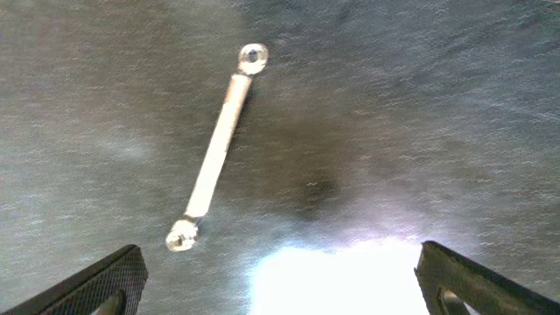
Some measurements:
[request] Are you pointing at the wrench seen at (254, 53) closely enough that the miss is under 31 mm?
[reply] No.
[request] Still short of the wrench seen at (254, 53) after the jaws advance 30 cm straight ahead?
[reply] No.
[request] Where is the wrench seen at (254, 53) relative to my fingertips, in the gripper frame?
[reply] Left by 33 mm, then up by 43 mm, then forward by 214 mm.
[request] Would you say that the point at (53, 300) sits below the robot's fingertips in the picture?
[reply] Yes.
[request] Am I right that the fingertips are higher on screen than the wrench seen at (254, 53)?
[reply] No.
